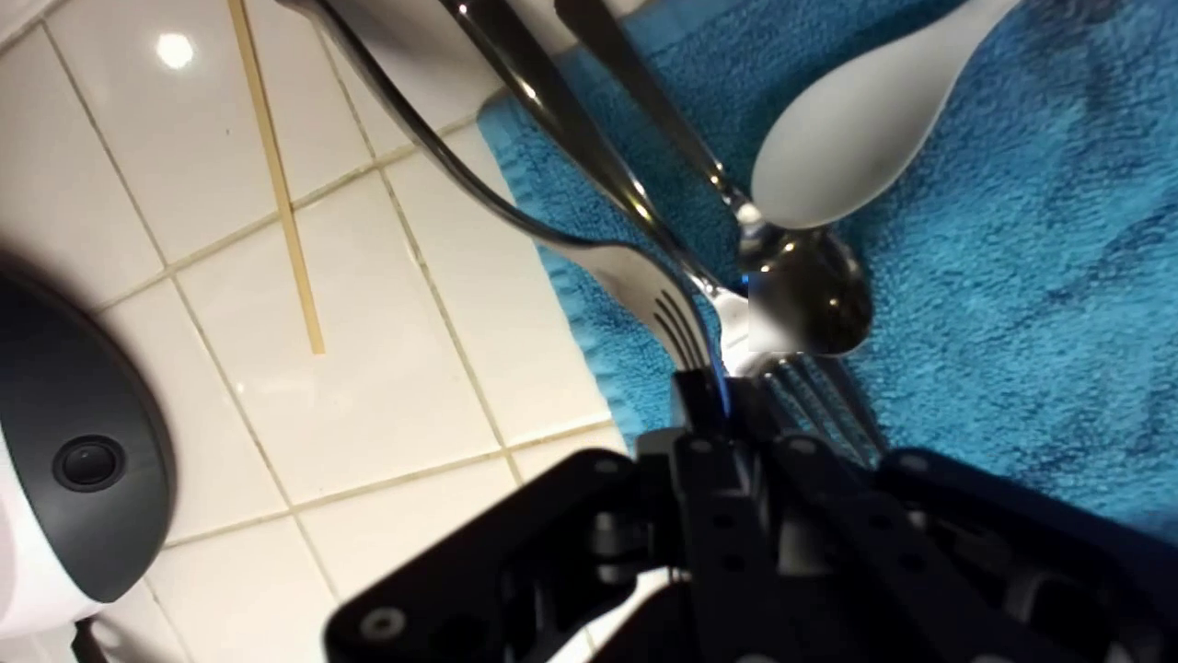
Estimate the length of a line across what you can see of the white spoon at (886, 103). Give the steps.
Actual size ≈ 2.8 cm
Endpoints: (846, 63), (924, 141)
Size in pixels = √((924 − 846)² + (141 − 63)²) = 110 px
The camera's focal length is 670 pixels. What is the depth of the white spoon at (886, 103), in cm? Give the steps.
Distance from the camera = focal length × actual size / size in pixels = 670 × 2.8 / 110 = 17.1 cm
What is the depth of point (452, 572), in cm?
9.4
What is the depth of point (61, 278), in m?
0.30
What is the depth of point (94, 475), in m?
0.28
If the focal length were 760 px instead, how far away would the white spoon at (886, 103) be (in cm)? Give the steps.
Distance from the camera = focal length × actual size / size in pixels = 760 × 2.8 / 110 = 19.3 cm
